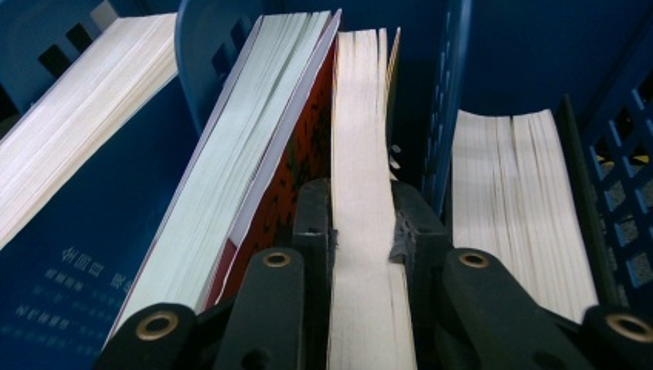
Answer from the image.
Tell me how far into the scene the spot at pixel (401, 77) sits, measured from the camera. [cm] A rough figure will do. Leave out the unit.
19
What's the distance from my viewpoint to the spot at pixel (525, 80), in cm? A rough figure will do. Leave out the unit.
17
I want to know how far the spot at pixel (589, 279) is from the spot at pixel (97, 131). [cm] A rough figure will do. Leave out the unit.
17
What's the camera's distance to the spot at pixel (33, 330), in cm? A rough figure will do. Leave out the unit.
10
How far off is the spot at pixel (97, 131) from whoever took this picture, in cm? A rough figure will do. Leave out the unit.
12
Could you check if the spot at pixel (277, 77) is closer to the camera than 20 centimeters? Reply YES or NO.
YES.
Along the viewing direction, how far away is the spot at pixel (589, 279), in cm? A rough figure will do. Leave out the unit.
10
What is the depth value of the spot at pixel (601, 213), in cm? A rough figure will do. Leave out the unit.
16
